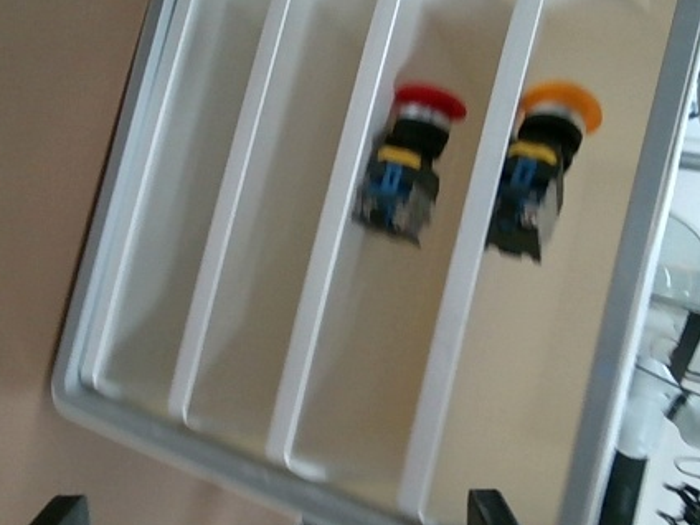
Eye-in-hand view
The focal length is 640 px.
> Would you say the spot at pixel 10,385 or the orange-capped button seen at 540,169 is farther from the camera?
spot at pixel 10,385
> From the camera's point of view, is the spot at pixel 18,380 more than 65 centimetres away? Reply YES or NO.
NO.
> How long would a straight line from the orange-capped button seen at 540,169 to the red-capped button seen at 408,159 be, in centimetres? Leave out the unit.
6.7
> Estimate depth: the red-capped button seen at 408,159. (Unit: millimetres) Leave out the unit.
318
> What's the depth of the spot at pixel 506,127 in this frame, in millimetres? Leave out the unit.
277
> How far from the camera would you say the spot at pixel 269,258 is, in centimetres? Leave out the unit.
35.5
